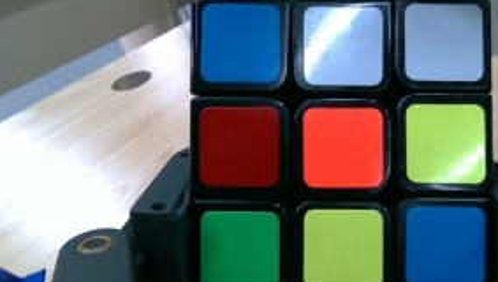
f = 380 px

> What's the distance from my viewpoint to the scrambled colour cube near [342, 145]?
About 3.1 inches
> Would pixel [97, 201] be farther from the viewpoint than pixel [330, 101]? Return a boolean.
True
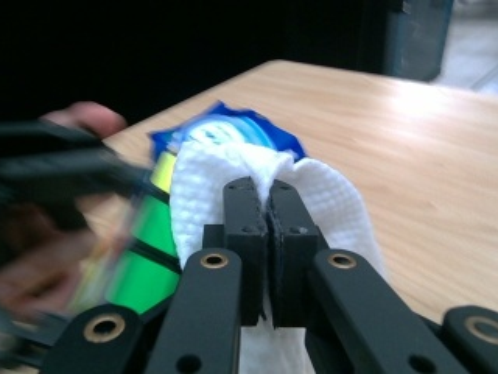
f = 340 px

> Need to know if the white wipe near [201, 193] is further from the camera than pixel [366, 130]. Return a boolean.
False
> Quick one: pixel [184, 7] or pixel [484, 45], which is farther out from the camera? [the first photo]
Pixel [184, 7]
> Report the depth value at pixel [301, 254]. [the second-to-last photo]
About 3.0 inches
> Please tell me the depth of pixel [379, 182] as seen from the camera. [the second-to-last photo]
About 3.0 inches
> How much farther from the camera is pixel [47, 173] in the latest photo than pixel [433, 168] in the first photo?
2.5 inches
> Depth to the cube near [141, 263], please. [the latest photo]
About 4.7 inches
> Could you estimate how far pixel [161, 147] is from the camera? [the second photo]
About 15.3 inches
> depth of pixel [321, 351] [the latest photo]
About 2.6 inches
